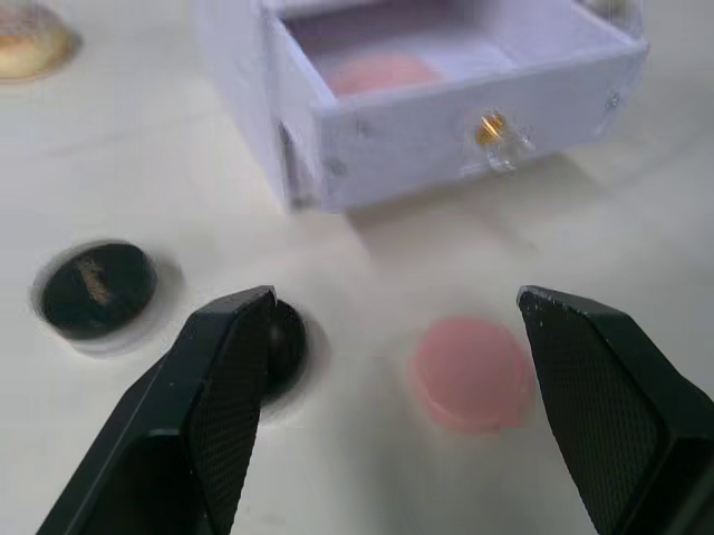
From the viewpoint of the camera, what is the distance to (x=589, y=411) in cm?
7.2

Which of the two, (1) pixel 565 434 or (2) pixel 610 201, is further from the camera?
(2) pixel 610 201

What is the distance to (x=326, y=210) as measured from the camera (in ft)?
0.573

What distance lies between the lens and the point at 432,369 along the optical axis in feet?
0.618

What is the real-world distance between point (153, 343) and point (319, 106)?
14.4 centimetres

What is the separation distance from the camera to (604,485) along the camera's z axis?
0.225 feet

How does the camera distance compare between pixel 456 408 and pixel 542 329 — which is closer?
pixel 542 329

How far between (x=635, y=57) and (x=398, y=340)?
0.158 meters

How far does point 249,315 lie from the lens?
0.080 m

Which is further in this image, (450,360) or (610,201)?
(610,201)

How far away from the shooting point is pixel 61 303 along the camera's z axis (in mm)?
203

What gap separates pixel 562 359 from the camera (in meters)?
0.082

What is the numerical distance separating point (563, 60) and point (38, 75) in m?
0.419

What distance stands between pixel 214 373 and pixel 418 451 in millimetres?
138

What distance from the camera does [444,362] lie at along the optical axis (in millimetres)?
190

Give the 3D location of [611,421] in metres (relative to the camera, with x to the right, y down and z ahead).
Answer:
(0.040, 0.025, 0.067)

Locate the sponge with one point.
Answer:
(470, 371)

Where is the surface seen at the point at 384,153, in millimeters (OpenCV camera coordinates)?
(10, -40, 162)
